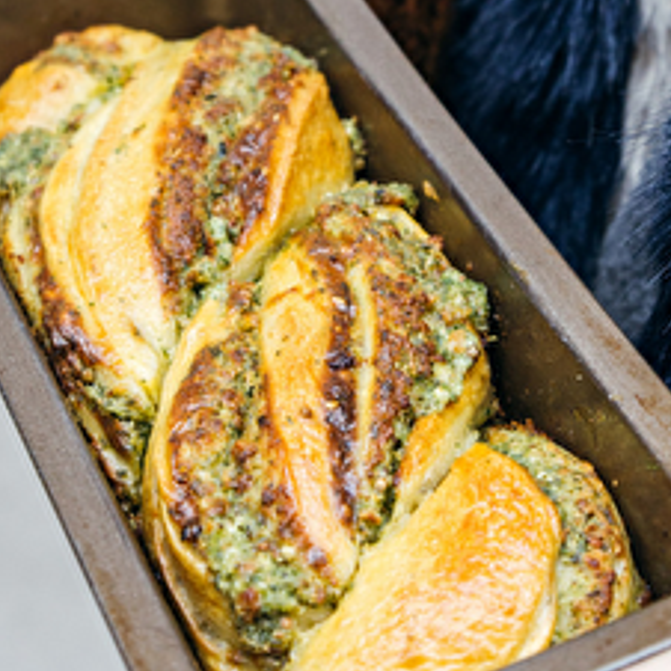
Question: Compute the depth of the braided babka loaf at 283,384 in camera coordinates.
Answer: 45.9cm

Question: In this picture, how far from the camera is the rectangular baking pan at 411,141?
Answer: 49.4cm

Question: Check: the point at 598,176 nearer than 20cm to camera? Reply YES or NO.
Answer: NO

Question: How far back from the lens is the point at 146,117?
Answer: 51.6cm

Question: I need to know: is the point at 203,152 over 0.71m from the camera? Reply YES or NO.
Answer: NO

